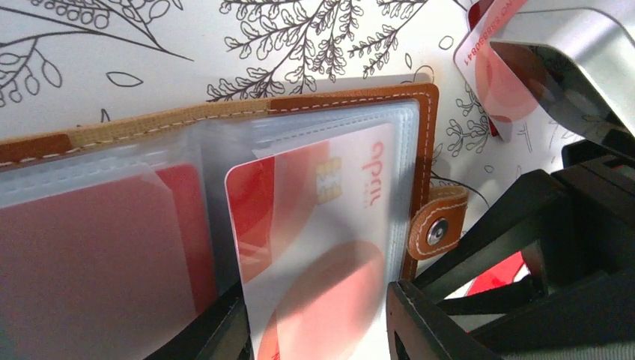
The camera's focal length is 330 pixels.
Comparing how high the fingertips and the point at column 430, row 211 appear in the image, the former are lower.
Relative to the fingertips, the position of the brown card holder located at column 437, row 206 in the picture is higher.
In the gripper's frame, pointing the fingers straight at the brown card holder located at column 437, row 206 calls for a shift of 4 centimeters right and 2 centimeters up.
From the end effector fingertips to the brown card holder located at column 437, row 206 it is 4 centimeters.
